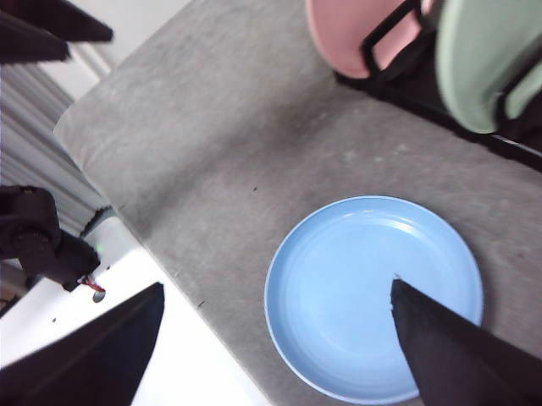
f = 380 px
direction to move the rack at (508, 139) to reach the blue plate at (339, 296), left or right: left
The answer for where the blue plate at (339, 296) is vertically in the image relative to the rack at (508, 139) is down.
